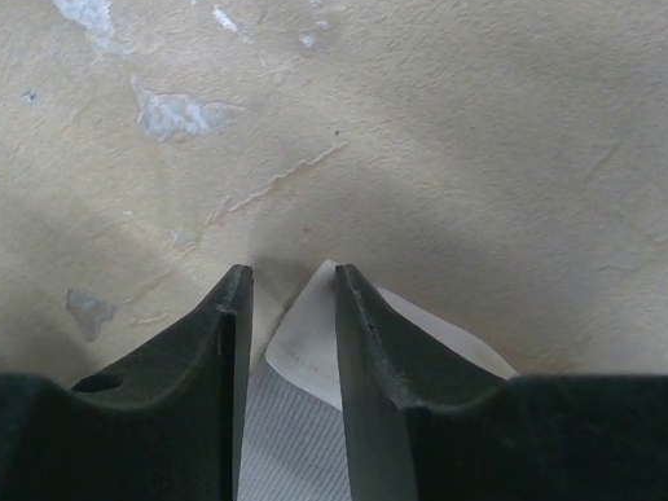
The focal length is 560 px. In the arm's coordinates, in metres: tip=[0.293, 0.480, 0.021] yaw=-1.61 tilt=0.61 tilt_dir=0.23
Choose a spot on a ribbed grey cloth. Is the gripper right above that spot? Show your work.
Ribbed grey cloth: at (294, 478)
Where the gripper would land: (297, 268)
Offset right in the image: about -0.001 m
Offset up in the image: about -0.075 m
Image right, in the arm's axes = (cos(yaw), sin(yaw)) = (cos(-1.61), sin(-1.61)) = (-0.039, -0.999)
Image up, in the arm's axes = (-sin(yaw), cos(yaw)) = (0.999, -0.039)
Move = offset right * image right + offset up * image up = -0.001 * (-0.039, -0.999) + (-0.075) * (0.999, -0.039) = (-0.075, 0.004) m
Goal = tip + move = (0.293, 0.480) + (-0.075, 0.004) = (0.218, 0.484) m
Distance to move = sqrt((-0.075)^2 + 0.004^2) = 0.075 m
Lined up (within 0.02 m)? 0.075 >= 0.02, so no
